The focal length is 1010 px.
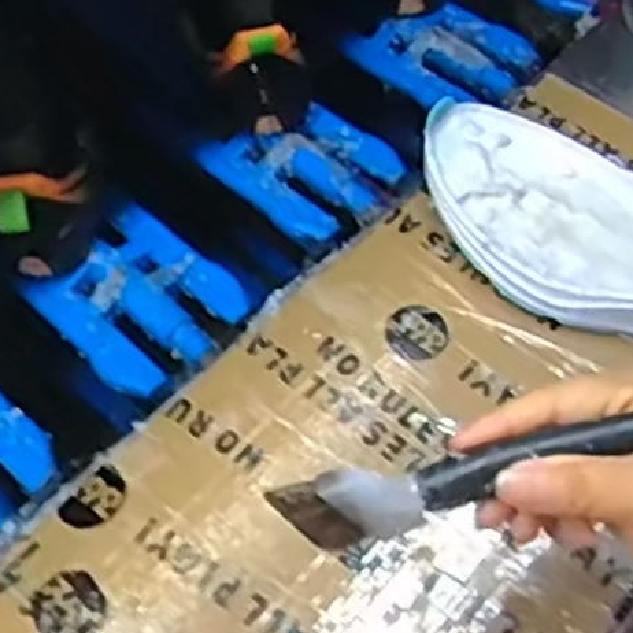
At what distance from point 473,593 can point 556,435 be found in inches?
5.39

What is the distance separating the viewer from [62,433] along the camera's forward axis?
802 mm

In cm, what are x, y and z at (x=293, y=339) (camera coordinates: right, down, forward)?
(-1.2, 1.1, 55.4)

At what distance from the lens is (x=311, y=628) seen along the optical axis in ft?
1.558

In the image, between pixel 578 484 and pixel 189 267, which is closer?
pixel 578 484

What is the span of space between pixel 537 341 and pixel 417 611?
15.3 centimetres

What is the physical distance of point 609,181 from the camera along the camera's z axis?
0.571 meters

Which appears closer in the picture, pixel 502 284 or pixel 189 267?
pixel 502 284

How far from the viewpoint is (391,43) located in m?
0.732

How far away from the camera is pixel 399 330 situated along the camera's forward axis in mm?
550

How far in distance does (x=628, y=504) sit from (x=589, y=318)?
19.2 centimetres

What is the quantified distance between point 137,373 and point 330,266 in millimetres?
127

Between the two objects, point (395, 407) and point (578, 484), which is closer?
point (578, 484)

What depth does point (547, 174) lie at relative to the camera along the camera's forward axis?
0.573 metres

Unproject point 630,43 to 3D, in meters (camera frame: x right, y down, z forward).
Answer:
(0.215, -0.186, 0.660)

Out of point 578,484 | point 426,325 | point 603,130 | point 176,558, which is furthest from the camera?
point 603,130

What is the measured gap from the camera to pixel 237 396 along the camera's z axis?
0.537 metres

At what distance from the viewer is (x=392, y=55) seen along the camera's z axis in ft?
2.388

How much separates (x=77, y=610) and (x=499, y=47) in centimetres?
47.3

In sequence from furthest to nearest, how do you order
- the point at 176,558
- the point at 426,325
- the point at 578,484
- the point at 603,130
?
the point at 603,130 > the point at 426,325 > the point at 176,558 > the point at 578,484

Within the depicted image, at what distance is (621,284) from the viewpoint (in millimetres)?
524

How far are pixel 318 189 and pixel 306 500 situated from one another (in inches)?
12.70

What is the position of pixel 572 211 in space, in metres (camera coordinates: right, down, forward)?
(0.144, -0.059, 0.559)
